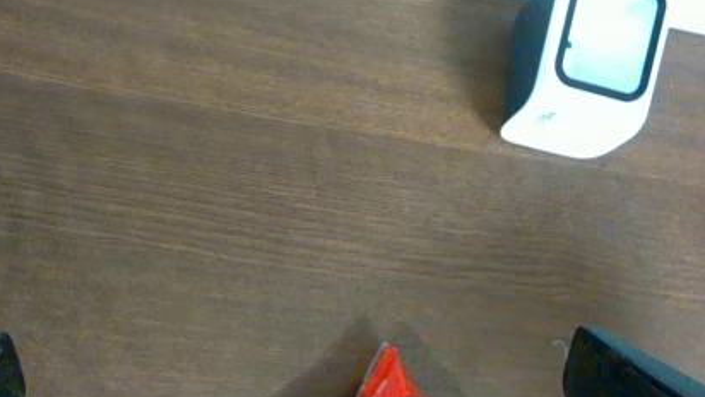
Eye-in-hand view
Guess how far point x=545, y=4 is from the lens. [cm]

41.6

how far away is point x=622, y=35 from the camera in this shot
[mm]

400

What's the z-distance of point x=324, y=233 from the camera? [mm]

390

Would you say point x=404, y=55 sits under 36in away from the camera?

Yes.

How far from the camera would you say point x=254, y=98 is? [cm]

39.7

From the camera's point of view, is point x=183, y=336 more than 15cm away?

Yes.

